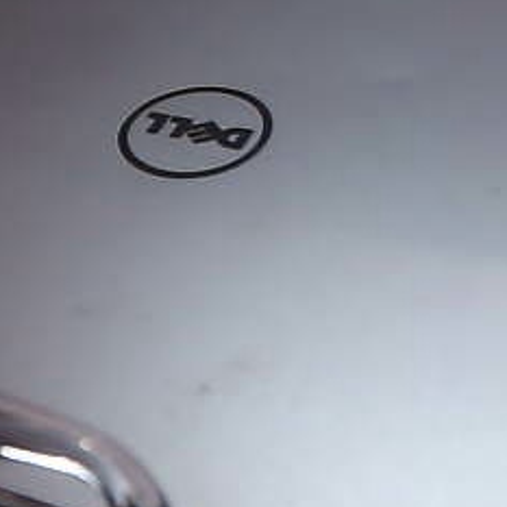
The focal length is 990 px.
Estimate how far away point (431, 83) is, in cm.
26.0
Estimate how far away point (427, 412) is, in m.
0.186
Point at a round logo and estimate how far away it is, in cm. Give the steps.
Pixel: (192, 131)
Edges: (120, 132), (270, 132)
Span in the image = 270 - 120 = 150 px
Physical span: about 3.9 cm
Distance from the camera = focal length * physical span / span in the image = 990 * 3.9 / 150 = 25.7 cm
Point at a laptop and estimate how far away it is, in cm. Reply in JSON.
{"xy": [473, 270], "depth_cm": 21.0}
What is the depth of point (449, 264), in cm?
21.3
